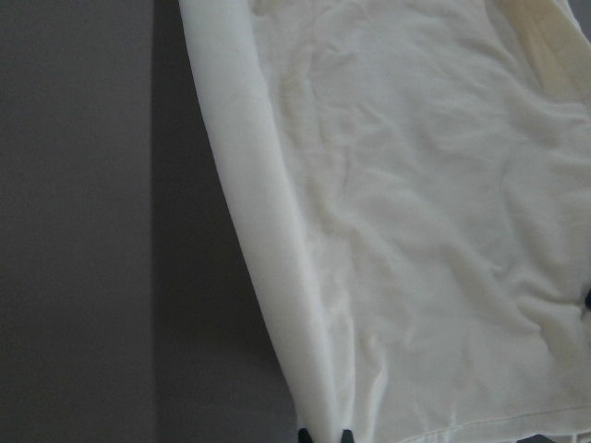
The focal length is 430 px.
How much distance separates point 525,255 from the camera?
0.926ft

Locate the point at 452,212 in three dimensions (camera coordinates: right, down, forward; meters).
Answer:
(0.101, -0.007, 0.276)

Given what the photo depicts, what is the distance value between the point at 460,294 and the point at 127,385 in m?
0.194

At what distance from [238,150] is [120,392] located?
136mm

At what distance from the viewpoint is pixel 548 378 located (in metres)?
0.256

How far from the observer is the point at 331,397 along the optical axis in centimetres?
13.7

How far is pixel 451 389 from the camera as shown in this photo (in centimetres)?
24.0

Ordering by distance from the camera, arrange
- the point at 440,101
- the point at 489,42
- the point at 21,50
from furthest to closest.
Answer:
the point at 489,42 → the point at 440,101 → the point at 21,50

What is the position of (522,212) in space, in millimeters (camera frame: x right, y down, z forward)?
(154, -8, 292)

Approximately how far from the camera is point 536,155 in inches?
12.08

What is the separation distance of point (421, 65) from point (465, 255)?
0.131 m

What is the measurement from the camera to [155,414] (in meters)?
0.217

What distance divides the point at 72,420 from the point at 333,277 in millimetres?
147

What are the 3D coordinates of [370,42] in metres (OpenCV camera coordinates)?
(0.049, -0.118, 0.280)

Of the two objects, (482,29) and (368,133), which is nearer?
(368,133)

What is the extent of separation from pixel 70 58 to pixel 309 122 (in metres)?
0.132

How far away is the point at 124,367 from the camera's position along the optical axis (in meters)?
0.214

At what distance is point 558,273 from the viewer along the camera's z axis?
0.925 ft

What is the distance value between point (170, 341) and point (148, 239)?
54 millimetres

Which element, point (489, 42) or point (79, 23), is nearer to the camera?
point (79, 23)

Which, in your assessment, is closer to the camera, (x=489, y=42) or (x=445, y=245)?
(x=445, y=245)

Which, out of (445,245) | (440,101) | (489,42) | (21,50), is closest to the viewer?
(21,50)

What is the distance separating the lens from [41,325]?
0.204 meters
